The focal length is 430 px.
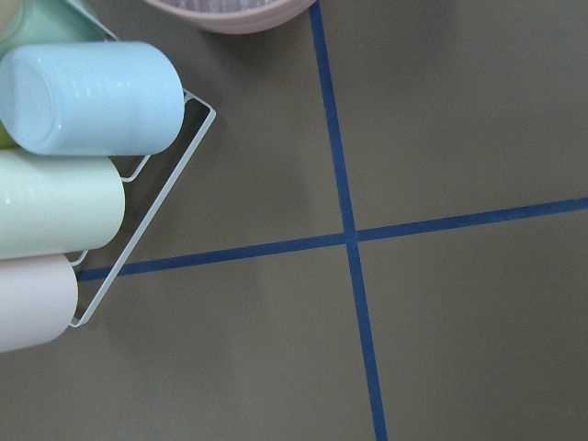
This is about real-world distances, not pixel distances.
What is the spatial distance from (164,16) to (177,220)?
0.180m

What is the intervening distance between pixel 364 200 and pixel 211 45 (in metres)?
0.190

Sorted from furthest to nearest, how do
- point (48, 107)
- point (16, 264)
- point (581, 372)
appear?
point (581, 372), point (16, 264), point (48, 107)

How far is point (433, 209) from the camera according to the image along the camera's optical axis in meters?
0.361

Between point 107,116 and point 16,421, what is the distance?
12.60 inches

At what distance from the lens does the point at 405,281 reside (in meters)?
0.363

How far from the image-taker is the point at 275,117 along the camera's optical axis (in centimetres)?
37.0

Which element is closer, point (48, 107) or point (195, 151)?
point (48, 107)

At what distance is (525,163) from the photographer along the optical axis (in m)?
0.355

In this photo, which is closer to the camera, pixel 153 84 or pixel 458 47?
pixel 153 84

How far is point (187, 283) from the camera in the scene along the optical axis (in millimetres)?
377

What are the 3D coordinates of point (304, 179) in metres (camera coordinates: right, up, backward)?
(0.009, 0.037, -0.368)

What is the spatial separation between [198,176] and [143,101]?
0.399ft

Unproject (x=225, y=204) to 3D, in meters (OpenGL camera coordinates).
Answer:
(-0.060, 0.016, -0.373)

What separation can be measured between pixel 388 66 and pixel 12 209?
0.295 meters

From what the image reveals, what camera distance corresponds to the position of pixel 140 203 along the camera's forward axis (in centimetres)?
37.7

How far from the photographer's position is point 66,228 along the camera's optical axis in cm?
25.9

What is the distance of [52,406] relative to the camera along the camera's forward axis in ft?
1.268

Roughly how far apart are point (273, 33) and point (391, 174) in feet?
0.520

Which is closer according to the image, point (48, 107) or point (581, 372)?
point (48, 107)

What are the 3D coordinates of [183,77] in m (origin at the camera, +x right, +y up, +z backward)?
(-0.098, 0.128, -0.375)

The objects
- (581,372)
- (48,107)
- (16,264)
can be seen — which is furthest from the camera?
(581,372)

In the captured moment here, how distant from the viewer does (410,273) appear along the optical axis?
362 millimetres
